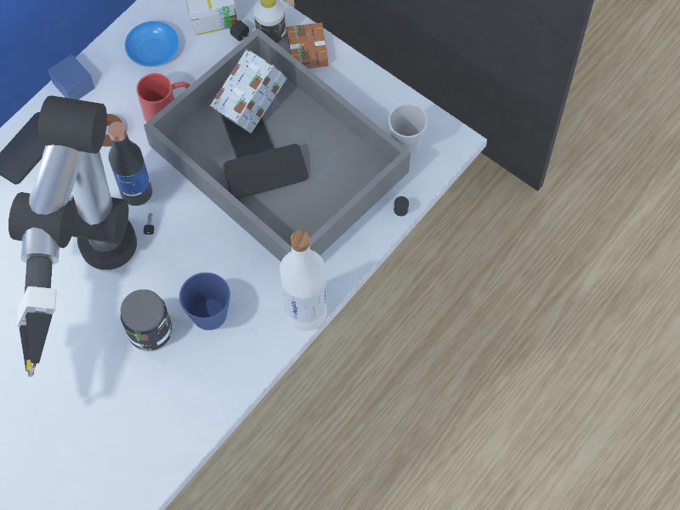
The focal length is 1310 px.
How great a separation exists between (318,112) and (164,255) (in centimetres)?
41.3

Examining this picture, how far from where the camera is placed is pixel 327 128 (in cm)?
252.4

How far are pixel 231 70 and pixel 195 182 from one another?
9.66 inches

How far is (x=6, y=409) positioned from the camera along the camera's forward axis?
229.4 cm

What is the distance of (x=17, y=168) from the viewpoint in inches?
97.92

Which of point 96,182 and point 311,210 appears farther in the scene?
point 311,210

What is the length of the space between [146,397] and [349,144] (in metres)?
0.618

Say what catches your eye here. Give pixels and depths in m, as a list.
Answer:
- bowl (151,43): 2.609 m
- cap (401,206): 2.422 m

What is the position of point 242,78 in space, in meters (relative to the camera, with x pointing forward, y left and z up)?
(2.439, 0.181, 0.328)

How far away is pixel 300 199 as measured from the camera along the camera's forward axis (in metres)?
2.460

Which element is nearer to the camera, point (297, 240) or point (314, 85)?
point (297, 240)

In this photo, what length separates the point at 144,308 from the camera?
2259 millimetres

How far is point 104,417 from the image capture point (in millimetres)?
2285

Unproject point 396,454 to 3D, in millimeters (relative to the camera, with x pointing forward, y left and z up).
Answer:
(2898, -125, -440)

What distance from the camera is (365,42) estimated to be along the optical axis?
10.499 feet

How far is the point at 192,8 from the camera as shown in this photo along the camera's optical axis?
255.5 centimetres

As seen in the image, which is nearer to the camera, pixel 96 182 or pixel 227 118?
pixel 96 182

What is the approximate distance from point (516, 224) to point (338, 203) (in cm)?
80.1
